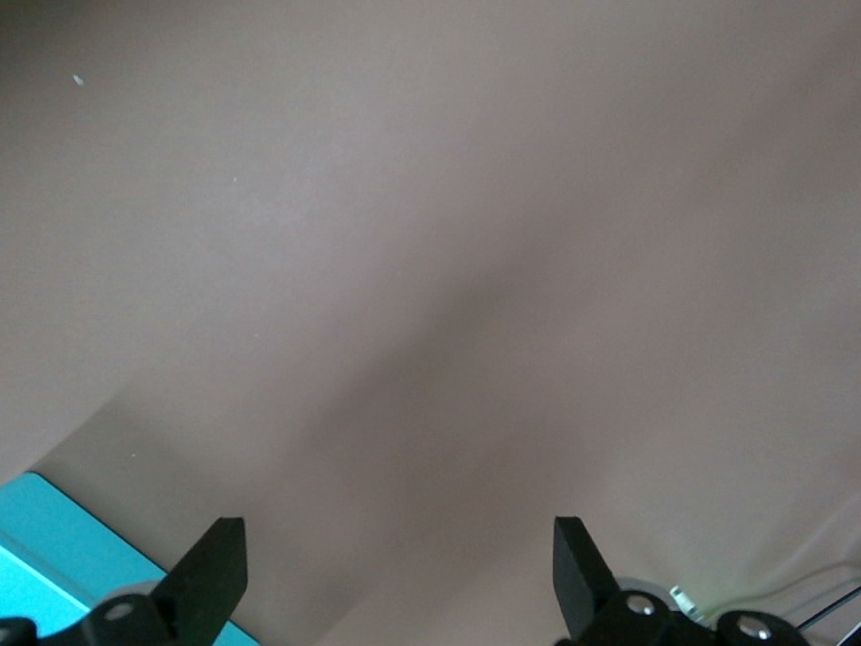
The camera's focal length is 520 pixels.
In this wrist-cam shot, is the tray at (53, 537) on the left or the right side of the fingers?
Left.
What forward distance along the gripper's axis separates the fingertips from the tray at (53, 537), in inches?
Around 10.6 in.
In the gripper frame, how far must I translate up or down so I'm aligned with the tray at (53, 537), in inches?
Down by 5.6 in.
